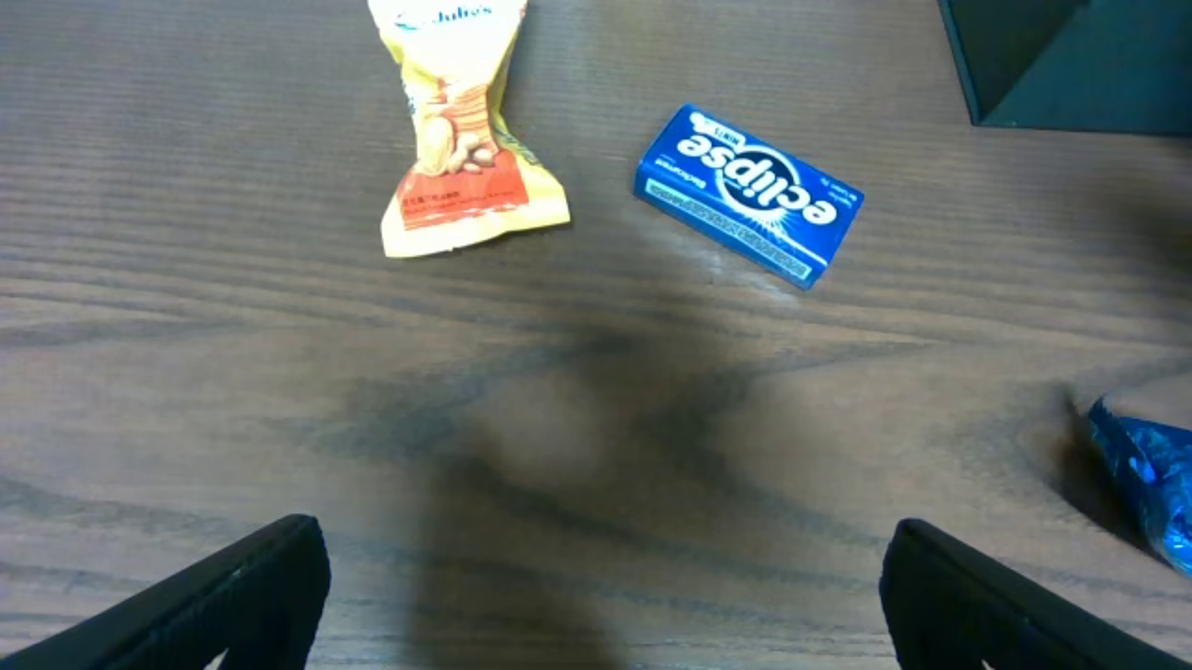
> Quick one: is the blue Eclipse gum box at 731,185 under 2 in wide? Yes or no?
Yes
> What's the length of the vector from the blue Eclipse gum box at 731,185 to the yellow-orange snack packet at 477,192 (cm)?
9
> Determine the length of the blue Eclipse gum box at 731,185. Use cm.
8
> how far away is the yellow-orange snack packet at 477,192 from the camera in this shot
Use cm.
21
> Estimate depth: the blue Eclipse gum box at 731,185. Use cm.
22
